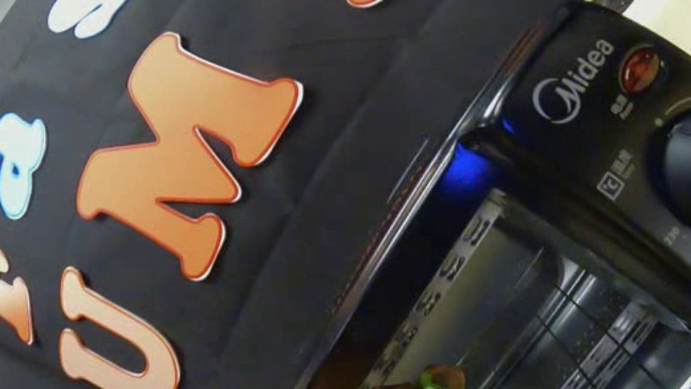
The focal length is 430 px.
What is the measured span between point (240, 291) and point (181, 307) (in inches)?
4.42

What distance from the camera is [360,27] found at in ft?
1.795

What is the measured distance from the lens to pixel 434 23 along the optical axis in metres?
0.531

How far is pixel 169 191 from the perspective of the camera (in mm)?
602

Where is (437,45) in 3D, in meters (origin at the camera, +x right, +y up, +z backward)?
(0.106, 0.228, -0.531)

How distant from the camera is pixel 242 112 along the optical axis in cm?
57.6

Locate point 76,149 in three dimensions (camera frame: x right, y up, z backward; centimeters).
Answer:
(-45.8, 12.4, -63.9)

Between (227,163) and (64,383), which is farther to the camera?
(64,383)

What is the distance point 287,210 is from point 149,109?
0.289m

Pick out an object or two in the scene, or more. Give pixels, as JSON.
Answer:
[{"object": "toaster oven", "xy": [610, 251]}]

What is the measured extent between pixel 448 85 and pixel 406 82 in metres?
0.053

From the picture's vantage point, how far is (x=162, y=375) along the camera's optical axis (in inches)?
25.17

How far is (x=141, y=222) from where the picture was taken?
61.4 centimetres

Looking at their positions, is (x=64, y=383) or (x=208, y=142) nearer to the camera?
(x=208, y=142)

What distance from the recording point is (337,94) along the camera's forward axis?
554 mm

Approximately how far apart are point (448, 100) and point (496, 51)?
0.103 metres

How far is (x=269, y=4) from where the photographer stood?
0.567 meters
